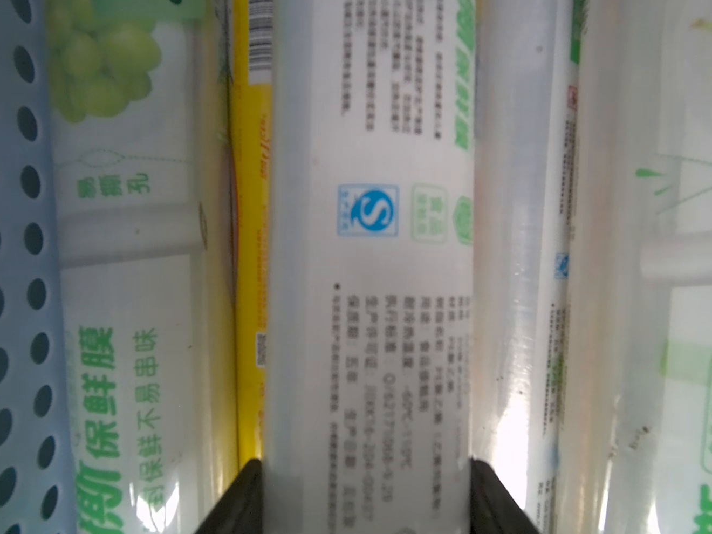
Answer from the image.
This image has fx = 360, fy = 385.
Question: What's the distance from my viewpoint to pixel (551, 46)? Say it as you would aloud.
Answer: Eleven centimetres

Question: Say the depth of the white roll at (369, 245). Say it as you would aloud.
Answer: Seven centimetres

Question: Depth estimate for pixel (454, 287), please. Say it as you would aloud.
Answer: Eight centimetres

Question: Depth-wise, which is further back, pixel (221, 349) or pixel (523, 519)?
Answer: Pixel (221, 349)

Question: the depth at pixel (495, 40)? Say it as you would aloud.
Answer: Twelve centimetres

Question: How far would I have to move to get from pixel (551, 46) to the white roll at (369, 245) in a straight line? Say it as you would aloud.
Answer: Nine centimetres

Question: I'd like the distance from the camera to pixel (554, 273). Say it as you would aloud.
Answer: Twelve centimetres

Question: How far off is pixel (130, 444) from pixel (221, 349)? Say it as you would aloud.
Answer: Three centimetres

